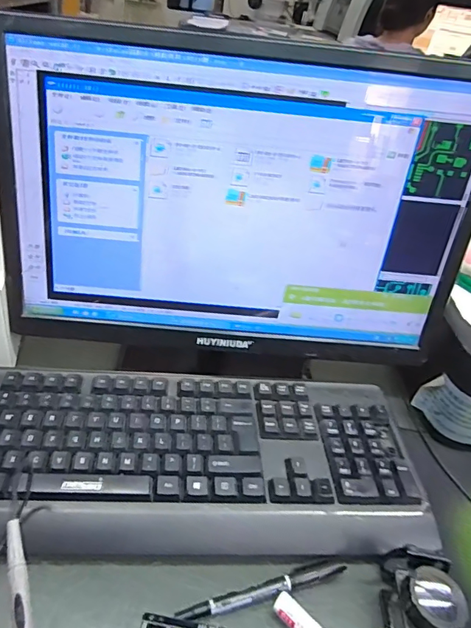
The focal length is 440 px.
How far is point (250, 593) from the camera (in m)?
0.326
